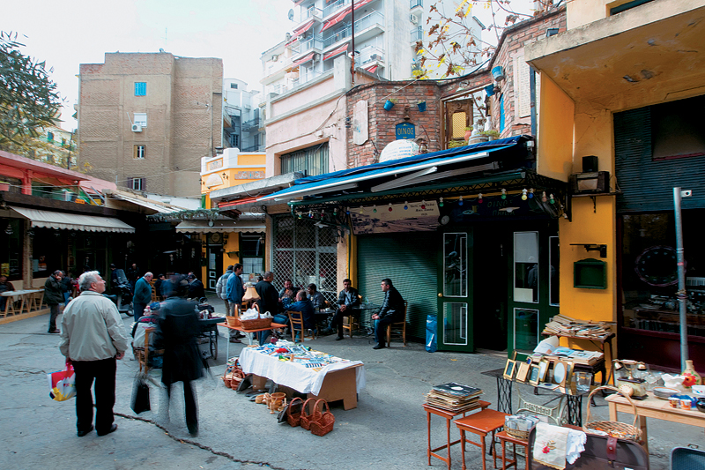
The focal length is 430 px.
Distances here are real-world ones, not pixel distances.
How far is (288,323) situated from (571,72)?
25.0 feet

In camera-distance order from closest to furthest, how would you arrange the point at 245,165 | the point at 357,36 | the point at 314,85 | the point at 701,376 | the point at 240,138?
1. the point at 701,376
2. the point at 314,85
3. the point at 245,165
4. the point at 357,36
5. the point at 240,138

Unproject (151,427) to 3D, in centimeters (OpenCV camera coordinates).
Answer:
(-248, 237, 530)

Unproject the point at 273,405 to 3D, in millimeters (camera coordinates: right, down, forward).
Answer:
(-1043, 2249, 5684)

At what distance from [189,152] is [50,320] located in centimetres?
2165

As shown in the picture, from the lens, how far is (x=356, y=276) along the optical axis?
11.4m

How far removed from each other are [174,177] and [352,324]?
24.7 metres

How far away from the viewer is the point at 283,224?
45.6 feet

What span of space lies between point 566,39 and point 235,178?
1571 cm

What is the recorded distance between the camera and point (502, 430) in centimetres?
408

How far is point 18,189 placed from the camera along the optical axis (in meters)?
15.1

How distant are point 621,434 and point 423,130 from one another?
333 inches

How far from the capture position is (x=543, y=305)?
775cm

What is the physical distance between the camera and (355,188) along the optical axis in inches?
349

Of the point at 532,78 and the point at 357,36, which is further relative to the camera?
the point at 357,36

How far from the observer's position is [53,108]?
15.5 meters

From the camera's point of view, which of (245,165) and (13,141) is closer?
(13,141)

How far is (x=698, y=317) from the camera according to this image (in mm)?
6039

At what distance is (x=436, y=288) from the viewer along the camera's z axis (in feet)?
31.3

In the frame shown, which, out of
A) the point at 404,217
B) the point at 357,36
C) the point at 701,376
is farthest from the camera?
the point at 357,36

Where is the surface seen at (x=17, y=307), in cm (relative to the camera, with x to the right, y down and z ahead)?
(-1132, 244, 1452)

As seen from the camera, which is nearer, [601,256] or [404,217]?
[601,256]

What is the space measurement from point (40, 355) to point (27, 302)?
6.96m
